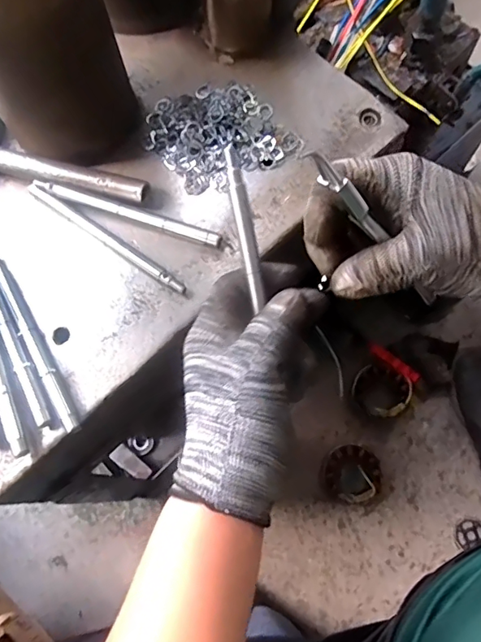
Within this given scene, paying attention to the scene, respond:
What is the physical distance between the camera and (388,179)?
0.936ft

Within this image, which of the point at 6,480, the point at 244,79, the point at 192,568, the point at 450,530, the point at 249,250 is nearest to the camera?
the point at 192,568

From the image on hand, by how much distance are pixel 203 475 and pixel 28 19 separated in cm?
28.9

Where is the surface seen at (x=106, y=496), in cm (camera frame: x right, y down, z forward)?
(-16.0, 20.8, 59.3)

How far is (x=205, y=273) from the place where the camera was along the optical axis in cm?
40.4

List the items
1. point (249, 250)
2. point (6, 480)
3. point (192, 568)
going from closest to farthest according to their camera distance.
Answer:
point (192, 568) < point (249, 250) < point (6, 480)

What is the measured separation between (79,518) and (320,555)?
0.364m

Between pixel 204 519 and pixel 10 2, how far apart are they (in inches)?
12.39

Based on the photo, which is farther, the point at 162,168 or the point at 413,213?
the point at 162,168

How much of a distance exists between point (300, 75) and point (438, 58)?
0.220 metres

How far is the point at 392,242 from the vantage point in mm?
280

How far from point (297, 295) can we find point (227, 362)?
0.210 feet

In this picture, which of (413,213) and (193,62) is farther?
(193,62)

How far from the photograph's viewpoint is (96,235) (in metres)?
0.414

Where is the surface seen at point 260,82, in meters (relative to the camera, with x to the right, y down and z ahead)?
(0.018, -0.221, 0.463)

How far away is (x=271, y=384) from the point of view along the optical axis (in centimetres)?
28.0

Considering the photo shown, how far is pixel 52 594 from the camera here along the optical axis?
737 mm

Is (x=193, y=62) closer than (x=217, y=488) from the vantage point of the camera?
No

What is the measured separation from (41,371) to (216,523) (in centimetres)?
18.3

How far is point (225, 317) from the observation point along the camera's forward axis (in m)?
0.320

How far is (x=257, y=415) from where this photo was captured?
10.82 inches

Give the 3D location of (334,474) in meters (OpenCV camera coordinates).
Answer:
(0.139, 0.227, 0.740)

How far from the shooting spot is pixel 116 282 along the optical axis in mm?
406
